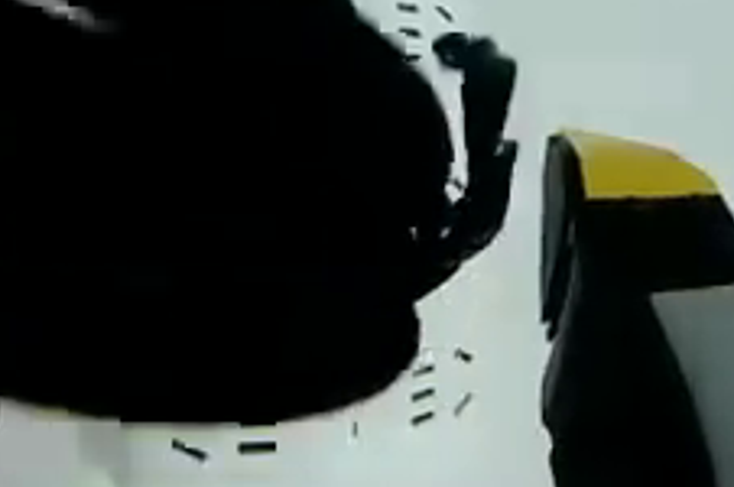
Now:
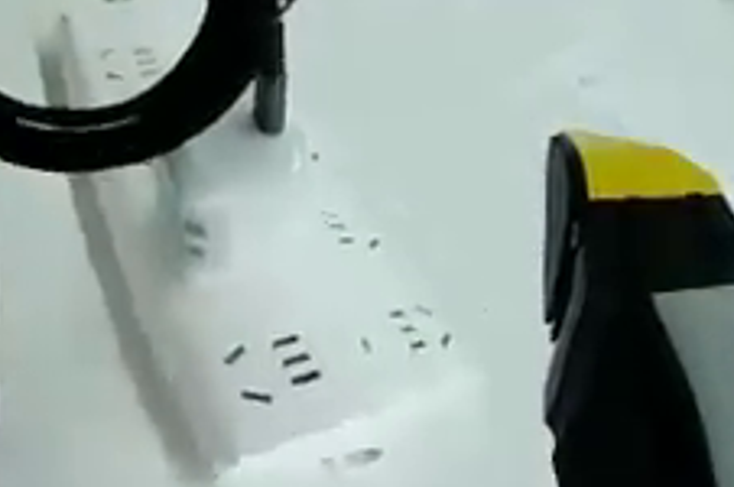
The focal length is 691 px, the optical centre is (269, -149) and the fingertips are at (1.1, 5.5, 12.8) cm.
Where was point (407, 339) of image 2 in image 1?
[415, 410]
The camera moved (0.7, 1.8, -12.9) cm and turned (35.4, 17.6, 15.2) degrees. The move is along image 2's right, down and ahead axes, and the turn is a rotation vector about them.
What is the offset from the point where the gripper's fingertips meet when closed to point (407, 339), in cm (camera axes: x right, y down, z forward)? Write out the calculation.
Same point in image 1: (415, 410)
Lens distortion: too large to triangulate
Depth ≈ 16.2 cm
Right of the camera ≈ 4.0 cm
Down from the camera ≈ 14.3 cm
From the fingertips = (right, down, depth) - fingertips = (4.0, 14.3, 16.2) - (1.1, 5.5, 12.8) = (2.9, 8.8, 3.4) cm
Between the fingers? no
